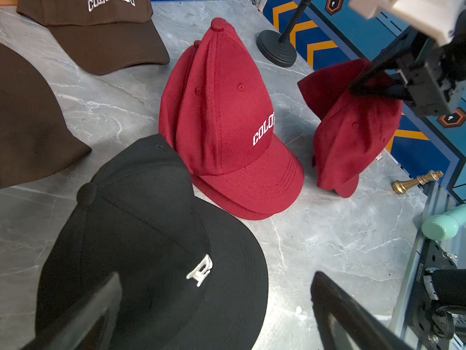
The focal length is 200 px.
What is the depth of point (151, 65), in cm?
34.7
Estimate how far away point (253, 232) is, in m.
0.283
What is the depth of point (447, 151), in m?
0.493
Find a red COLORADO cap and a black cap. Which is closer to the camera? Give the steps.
Red COLORADO cap: at (359, 125), depth: about 28.5 cm
Black cap: at (184, 254), depth: about 15.5 cm
Comparison: 15.5 < 28.5
Closer: black cap
